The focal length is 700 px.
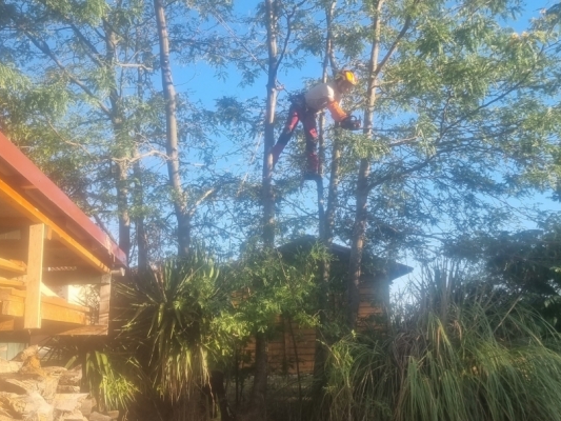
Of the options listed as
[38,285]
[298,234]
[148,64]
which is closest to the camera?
[38,285]

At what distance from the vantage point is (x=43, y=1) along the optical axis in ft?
36.7

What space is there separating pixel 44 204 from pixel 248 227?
4.61 meters

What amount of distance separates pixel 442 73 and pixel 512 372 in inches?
160

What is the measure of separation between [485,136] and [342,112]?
7.00ft

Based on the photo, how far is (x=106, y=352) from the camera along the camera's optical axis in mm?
9149

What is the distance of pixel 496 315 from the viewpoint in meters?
9.06

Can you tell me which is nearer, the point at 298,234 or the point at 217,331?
the point at 217,331

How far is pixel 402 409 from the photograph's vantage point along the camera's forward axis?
823cm

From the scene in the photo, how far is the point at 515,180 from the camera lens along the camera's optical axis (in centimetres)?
1041

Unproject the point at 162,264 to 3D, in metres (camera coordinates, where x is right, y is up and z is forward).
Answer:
(-1.59, -0.73, 9.50)

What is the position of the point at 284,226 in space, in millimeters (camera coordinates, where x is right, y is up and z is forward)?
(65, -250, 10765)

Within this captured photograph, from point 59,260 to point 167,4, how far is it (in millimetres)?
5617

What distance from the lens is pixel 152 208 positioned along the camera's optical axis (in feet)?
35.6

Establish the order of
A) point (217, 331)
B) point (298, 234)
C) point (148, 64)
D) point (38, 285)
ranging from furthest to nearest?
point (148, 64) → point (298, 234) → point (217, 331) → point (38, 285)

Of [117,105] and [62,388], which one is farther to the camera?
[117,105]

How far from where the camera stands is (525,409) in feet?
26.6

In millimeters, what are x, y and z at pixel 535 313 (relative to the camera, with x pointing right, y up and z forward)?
(3527, -1421, 9729)

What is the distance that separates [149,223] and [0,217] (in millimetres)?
4143

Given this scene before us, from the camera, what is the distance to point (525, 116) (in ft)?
32.6

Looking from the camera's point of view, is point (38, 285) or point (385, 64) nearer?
point (38, 285)

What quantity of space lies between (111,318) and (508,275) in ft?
18.8

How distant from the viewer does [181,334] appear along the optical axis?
9044 mm
